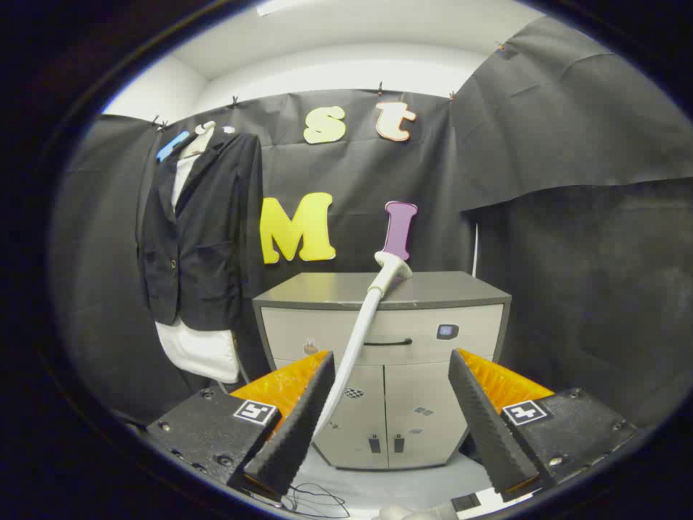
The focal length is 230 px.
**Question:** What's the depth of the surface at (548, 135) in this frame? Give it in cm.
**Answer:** It's 29.7 centimeters away.

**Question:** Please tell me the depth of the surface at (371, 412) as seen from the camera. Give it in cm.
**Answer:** That's 43.9 centimeters.

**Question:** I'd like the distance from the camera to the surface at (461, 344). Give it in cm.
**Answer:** Approximately 38.7 centimeters.

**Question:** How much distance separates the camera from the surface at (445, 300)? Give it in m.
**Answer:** 0.384 meters or so.

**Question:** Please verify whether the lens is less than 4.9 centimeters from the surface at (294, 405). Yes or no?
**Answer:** No

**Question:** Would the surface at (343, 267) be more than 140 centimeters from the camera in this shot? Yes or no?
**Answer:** No

